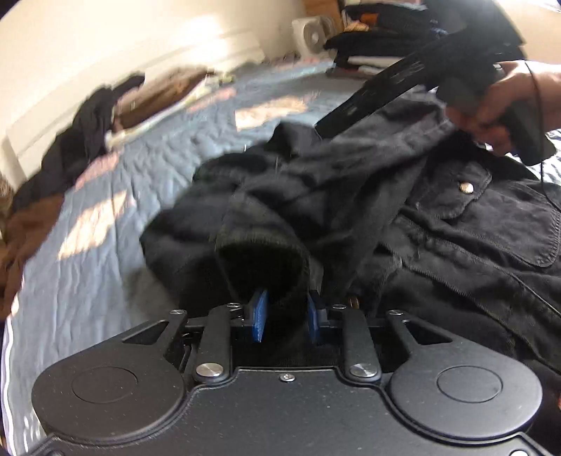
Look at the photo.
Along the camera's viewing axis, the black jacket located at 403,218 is 24.4 centimeters out.
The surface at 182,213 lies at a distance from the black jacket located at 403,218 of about 23.3 centimeters.
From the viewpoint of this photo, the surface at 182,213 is 27.2 centimeters away.
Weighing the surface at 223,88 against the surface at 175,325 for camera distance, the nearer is the surface at 175,325.
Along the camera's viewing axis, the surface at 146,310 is 25.0 centimeters out.
